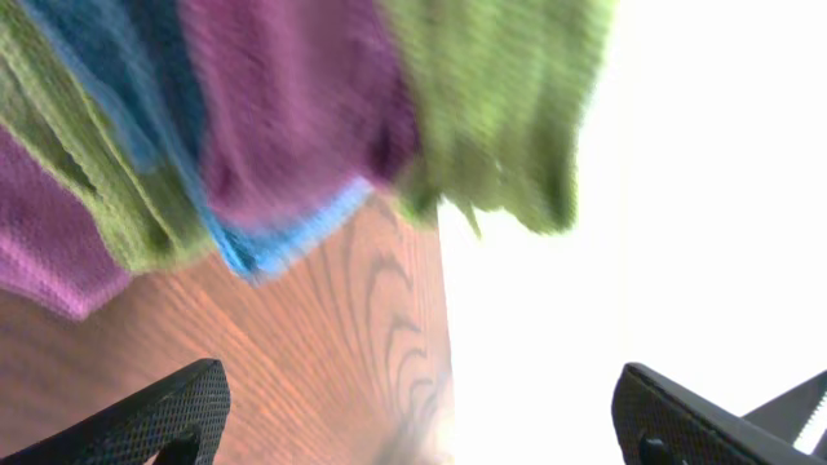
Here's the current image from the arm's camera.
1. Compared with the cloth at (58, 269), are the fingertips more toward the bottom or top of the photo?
bottom
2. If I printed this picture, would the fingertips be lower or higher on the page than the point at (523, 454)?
higher
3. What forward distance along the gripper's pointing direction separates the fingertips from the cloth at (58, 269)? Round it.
3 cm
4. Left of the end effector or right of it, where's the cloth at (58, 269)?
left
